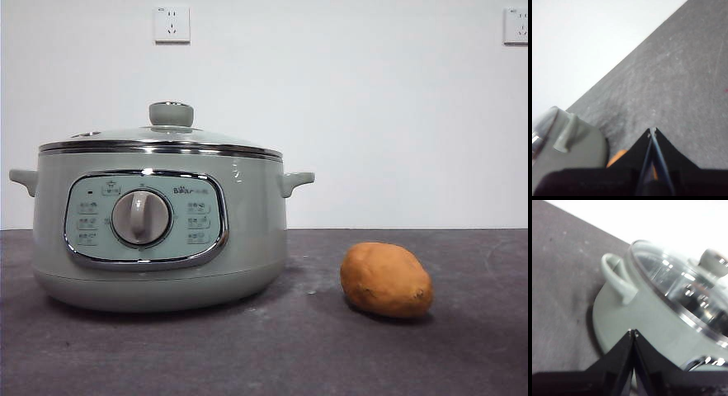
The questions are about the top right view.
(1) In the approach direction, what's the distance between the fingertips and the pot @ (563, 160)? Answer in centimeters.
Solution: 13.6 centimeters
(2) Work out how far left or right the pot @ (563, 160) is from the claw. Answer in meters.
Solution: left by 0.148 meters
